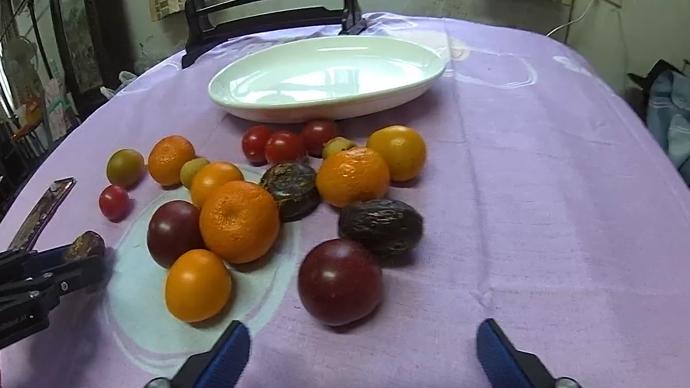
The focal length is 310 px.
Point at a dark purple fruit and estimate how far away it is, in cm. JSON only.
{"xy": [338, 274], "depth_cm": 12.3}
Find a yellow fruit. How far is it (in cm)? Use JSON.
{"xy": [402, 148], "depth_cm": 18.6}
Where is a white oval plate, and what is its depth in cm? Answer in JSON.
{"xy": [338, 76], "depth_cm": 32.0}
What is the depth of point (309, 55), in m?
0.362
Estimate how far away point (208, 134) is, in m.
0.265
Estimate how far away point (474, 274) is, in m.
0.154
